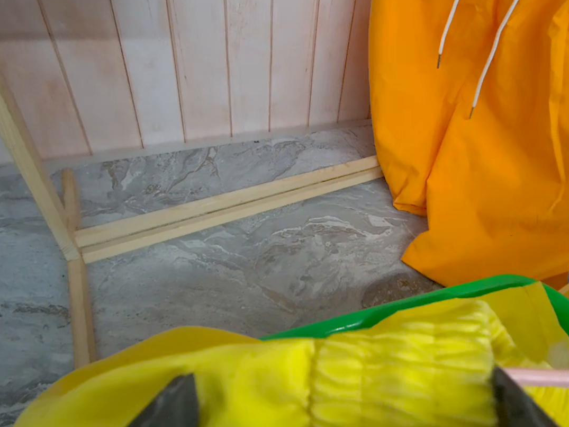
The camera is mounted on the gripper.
Next, the distance between the spot at [9, 286] and the spot at [518, 49]. Answer in centimetres.
Answer:
My estimate is 62.0 centimetres.
Next, the distance between the spot at [395, 116] and the spot at [227, 356]. Answer in centimetres.
Answer:
My estimate is 44.1 centimetres.
Next, the distance between the spot at [550, 399] and the spot at [278, 138]. Answer in centimetres.
Answer:
My estimate is 53.7 centimetres.
